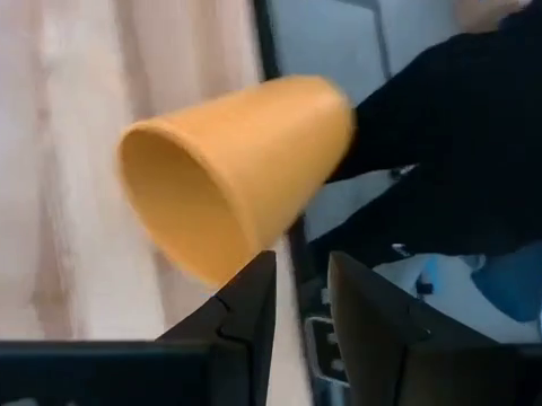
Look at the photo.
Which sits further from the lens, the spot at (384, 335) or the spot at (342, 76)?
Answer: spot at (342, 76)
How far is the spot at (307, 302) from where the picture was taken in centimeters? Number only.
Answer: 25.4
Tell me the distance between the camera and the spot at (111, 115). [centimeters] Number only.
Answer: 19.1
